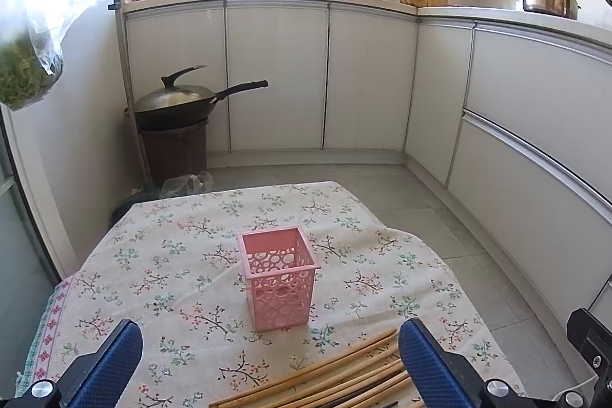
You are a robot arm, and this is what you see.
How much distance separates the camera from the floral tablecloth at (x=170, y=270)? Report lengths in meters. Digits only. 0.466
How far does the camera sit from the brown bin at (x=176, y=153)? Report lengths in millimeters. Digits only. 1034
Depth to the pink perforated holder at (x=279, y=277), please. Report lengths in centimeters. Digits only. 32.6
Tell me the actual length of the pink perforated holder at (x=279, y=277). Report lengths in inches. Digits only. 4.8
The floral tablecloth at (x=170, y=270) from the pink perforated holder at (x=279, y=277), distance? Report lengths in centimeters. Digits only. 21.5
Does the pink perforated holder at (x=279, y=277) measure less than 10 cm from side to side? Yes
